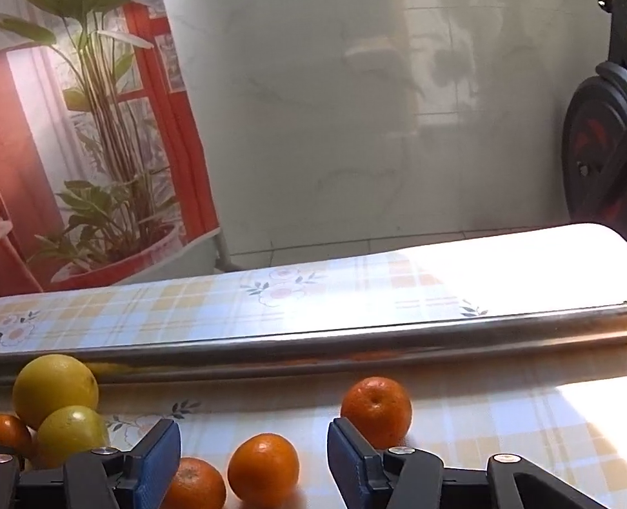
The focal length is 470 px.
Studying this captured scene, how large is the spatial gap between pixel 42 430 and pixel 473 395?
0.262 m

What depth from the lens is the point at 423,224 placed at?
58.29 inches

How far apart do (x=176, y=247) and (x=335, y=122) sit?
561 mm

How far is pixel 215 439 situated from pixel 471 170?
129.3 cm

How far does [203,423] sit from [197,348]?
0.165 feet

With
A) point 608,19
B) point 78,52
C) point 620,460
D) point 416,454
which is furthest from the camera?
point 608,19

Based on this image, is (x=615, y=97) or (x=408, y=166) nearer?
(x=615, y=97)

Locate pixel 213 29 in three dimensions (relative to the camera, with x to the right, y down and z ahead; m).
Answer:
(-0.252, -0.619, 1.193)

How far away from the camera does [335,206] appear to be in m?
1.452

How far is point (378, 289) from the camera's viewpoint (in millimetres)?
401

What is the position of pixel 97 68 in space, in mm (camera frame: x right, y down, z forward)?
(-455, -421, 925)

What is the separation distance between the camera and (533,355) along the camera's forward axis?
0.288m

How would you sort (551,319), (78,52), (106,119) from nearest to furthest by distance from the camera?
(551,319) < (78,52) < (106,119)

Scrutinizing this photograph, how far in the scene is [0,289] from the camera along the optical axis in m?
0.880

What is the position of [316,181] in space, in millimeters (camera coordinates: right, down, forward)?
(11, -214, 1413)

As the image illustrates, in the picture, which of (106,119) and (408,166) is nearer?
(106,119)

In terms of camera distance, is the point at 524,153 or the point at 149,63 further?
the point at 524,153

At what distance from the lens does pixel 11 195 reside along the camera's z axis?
2.832 ft

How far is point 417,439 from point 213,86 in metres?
1.206

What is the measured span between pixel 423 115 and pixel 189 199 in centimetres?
68.9

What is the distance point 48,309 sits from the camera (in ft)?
1.469

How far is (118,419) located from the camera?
0.297 meters

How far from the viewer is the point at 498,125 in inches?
51.86
